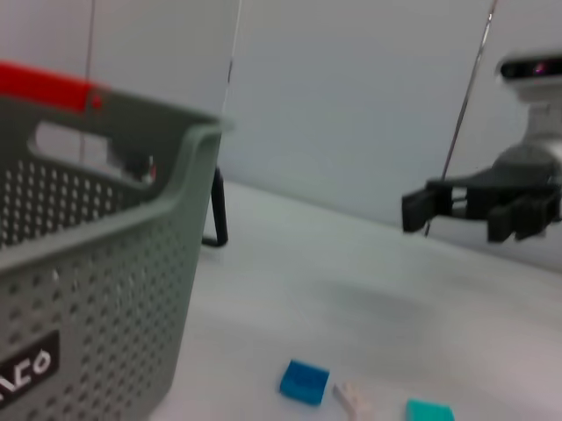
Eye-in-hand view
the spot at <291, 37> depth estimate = 34 in.
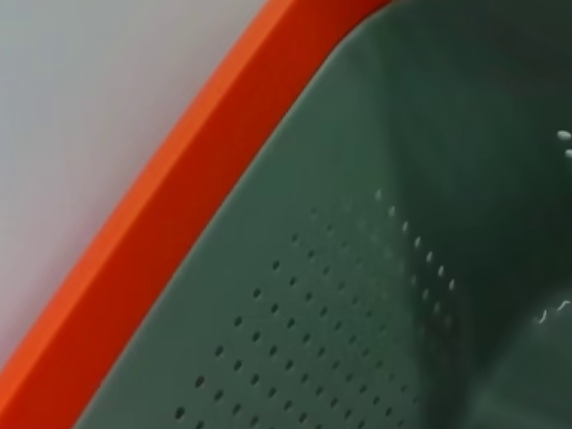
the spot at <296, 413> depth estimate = 12 in.
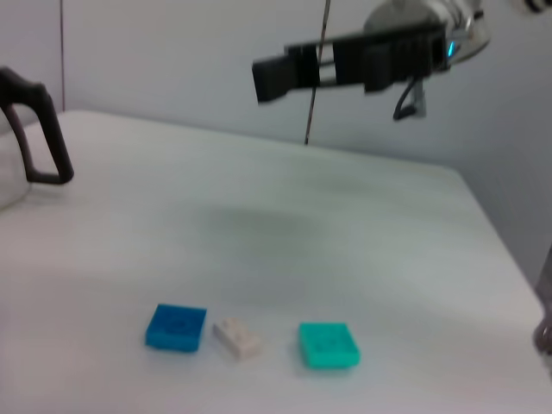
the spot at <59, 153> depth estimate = 18 in.
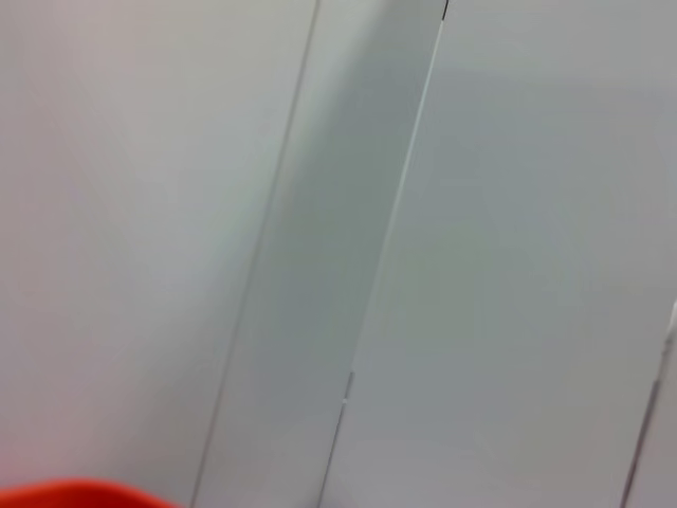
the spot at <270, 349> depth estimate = 27 in.
